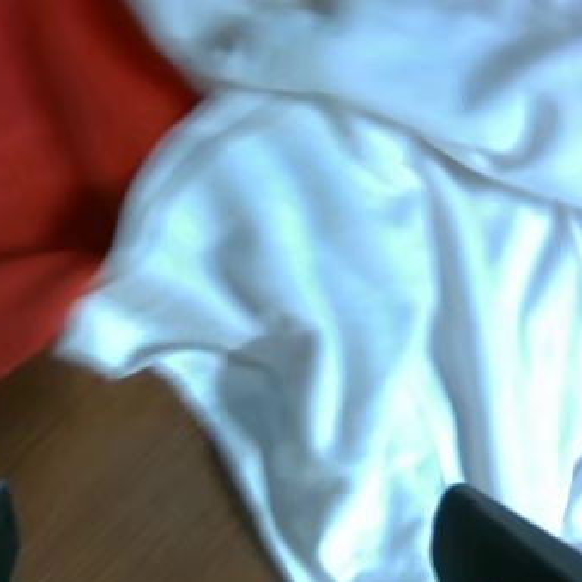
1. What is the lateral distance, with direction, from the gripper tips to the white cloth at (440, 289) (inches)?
3.1 in right
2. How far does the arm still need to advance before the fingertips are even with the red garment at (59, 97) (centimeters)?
12.8 cm
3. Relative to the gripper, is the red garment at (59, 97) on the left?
Yes
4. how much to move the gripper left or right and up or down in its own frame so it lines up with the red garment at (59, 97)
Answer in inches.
2.2 in left, then 2.3 in up
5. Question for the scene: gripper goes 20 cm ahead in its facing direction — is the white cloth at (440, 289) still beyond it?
No
